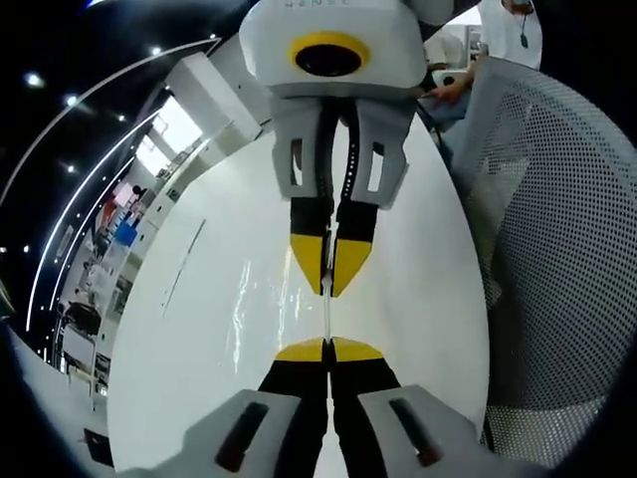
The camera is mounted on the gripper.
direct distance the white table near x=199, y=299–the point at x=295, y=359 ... 33.6 cm
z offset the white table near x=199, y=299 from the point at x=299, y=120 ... 22.6 cm
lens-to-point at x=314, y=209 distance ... 13.0 cm
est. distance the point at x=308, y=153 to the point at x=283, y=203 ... 26.7 cm
